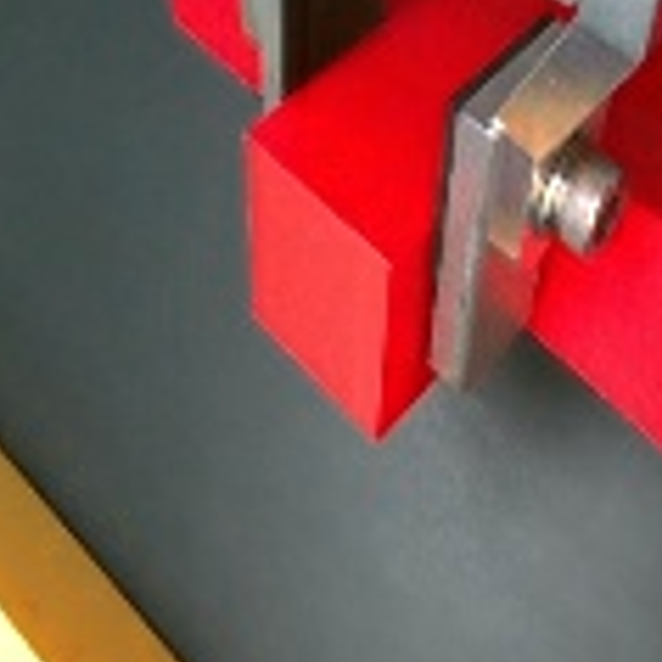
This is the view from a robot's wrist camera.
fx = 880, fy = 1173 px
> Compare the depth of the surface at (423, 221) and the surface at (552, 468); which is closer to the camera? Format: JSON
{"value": "surface at (423, 221)"}
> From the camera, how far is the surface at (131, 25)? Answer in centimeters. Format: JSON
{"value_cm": 28.7}
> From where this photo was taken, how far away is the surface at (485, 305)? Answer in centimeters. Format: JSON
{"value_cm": 13.5}
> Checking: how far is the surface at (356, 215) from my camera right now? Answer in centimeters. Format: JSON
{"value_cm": 13.4}
